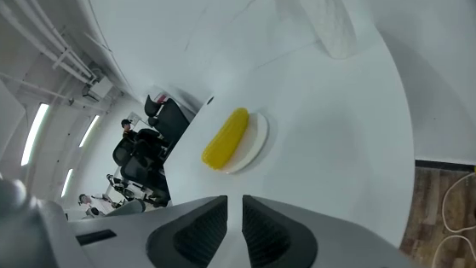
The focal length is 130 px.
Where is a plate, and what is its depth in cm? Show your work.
Location: (255, 140)
Endpoints: (233, 173), (264, 116)
Span in pixels = √((264 − 233)² + (173 − 116)²) = 65 px
Real span ≈ 13.7 cm
Depth = focal length × real span / span in pixels = 130 × 13.7 / 65 = 27.4 cm
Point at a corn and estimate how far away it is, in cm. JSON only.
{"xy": [226, 138], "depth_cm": 27.7}
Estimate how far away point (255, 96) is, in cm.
38.7
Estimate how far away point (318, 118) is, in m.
0.185
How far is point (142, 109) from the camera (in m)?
4.420
